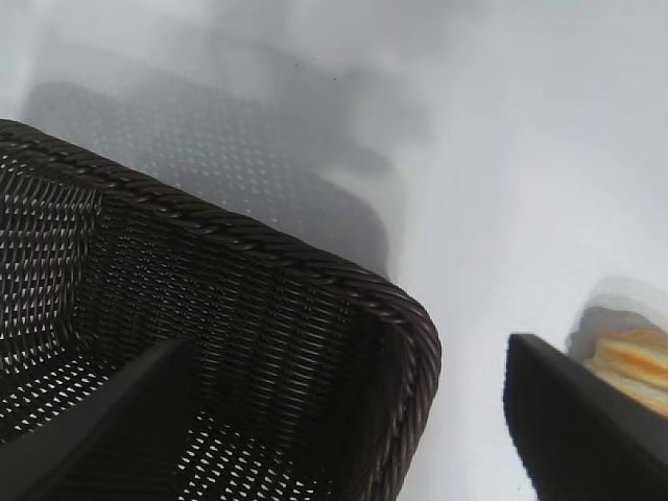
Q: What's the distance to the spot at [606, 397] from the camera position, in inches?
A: Approximately 3.5 inches
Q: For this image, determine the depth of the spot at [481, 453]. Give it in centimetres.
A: Approximately 31.8 centimetres
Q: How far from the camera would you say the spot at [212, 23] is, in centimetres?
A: Approximately 37.1 centimetres
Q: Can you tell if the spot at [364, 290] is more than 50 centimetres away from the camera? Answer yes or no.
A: No
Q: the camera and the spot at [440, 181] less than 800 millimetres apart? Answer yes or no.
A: Yes
